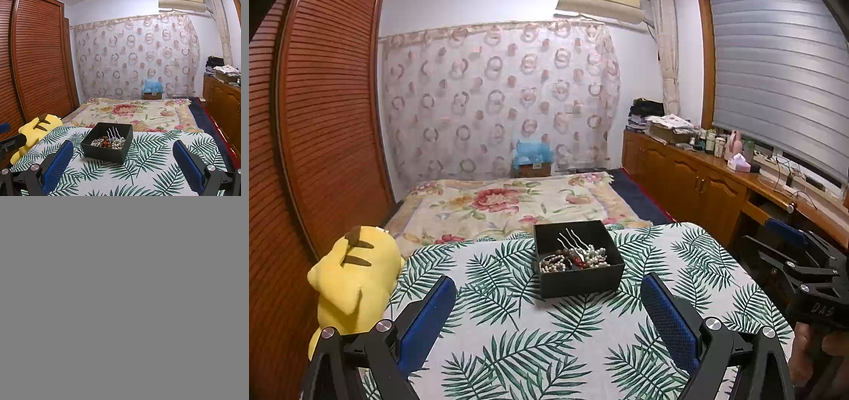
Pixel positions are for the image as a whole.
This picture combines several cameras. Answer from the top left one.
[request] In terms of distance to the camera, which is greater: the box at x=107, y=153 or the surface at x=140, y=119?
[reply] The surface at x=140, y=119.
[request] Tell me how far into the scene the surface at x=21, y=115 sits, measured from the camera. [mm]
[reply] 773 millimetres.
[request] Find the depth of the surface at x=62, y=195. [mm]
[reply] 205 millimetres.
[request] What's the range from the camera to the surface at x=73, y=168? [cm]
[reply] 29.8 centimetres.
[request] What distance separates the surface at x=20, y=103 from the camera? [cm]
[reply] 74.8 centimetres.
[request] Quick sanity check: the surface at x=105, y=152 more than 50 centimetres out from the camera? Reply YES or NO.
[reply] NO.
